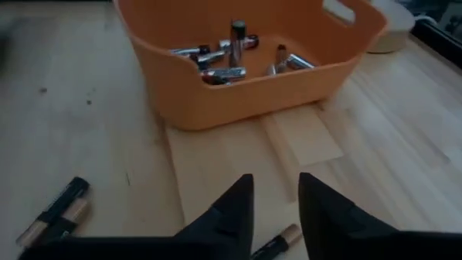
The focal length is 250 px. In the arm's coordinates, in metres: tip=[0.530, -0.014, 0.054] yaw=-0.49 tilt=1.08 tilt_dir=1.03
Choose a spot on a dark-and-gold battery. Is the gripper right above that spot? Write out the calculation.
Dark-and-gold battery: at (273, 245)
Going straight down, the gripper lands at: (253, 237)
Offset right in the image ≈ 0.011 m
Offset up in the image ≈ -0.008 m
Image right, in the arm's axes = (cos(yaw), sin(yaw)) = (cos(-0.49), sin(-0.49)) = (0.882, -0.471)
Image up, in the arm's axes = (-sin(yaw), cos(yaw)) = (0.471, 0.882)
Move = offset right × image right + offset up × image up = 0.011 × (0.882, -0.471) + (-0.008) × (0.471, 0.882) = (0.006, -0.012) m
Target = tip + move = (0.530, -0.014) + (0.006, -0.012) = (0.536, -0.026) m
Distance to move = √(0.006² + (-0.012)²) = 0.013 m
Lined up (within 0.02 m)? 0.013 < 0.02, so yes
